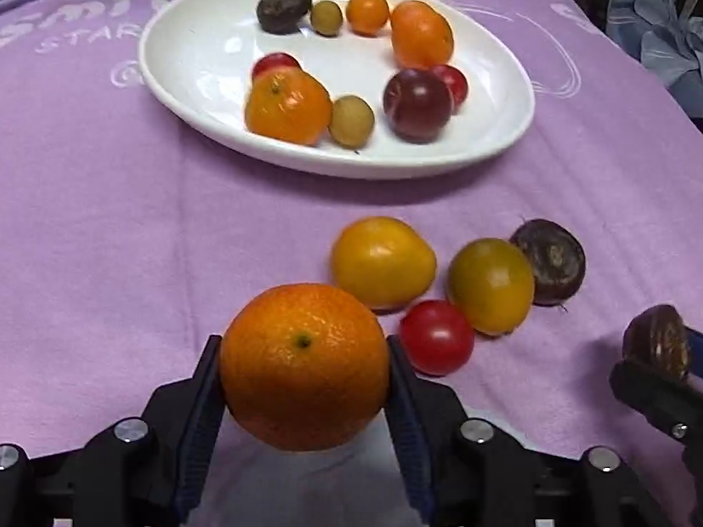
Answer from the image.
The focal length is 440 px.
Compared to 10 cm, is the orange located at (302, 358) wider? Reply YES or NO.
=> NO
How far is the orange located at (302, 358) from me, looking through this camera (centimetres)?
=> The camera is 9.6 cm from the orange located at (302, 358).
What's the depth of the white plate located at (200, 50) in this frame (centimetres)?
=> I'd estimate 27.9 cm.
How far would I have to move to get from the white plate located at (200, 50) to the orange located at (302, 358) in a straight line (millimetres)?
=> Straight line: 252 mm.
